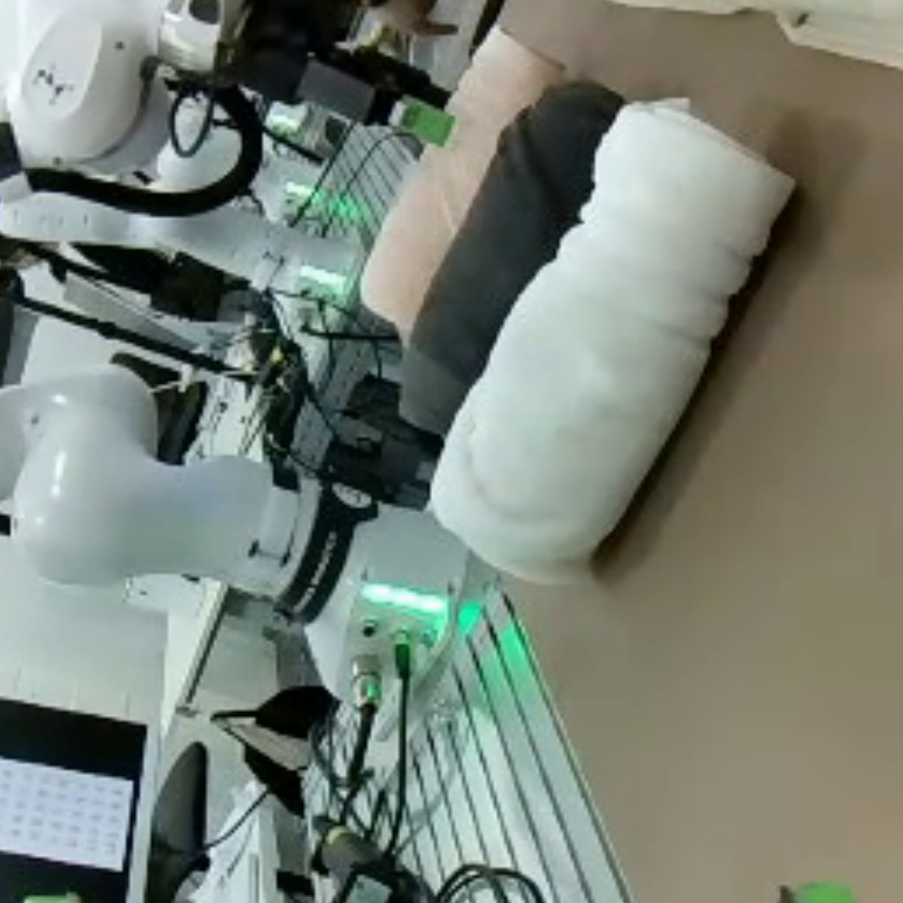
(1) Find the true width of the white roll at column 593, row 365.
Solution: 8.3 centimetres
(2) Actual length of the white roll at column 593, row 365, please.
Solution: 20.6 centimetres
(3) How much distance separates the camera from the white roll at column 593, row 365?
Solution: 51.1 centimetres
